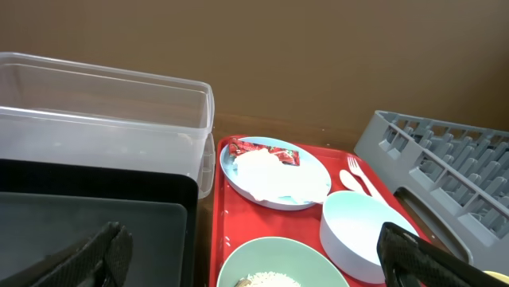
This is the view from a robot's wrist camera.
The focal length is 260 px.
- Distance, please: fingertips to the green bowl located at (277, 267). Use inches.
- 7.4 in
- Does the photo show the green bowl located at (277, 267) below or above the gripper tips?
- below
